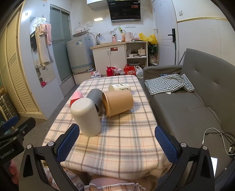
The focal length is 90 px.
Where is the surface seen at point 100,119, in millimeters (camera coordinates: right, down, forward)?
(-60, 72, 308)

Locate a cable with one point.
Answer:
(221, 134)

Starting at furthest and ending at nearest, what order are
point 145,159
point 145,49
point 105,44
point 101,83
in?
point 145,49, point 105,44, point 101,83, point 145,159

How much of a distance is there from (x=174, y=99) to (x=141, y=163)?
0.667m

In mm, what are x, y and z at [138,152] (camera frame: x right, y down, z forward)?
(51, 133, 193)

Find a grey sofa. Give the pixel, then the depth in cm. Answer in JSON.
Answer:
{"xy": [191, 103], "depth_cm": 58.4}

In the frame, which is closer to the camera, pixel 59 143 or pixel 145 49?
pixel 59 143

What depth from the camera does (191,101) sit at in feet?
1.940

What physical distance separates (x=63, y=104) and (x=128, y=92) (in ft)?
4.709

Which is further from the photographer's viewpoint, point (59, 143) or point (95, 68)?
point (95, 68)

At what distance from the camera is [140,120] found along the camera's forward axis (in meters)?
0.281

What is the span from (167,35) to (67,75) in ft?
7.254

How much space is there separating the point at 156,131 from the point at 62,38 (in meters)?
2.246

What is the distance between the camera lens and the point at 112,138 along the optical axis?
0.778 ft

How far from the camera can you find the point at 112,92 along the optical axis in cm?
28.8

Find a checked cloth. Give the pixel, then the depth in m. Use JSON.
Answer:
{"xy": [168, 85], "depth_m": 0.791}

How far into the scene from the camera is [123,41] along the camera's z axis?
1.759m

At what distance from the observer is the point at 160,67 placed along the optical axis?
0.978 m

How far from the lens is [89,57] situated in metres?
1.775

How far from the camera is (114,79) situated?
1.990 ft
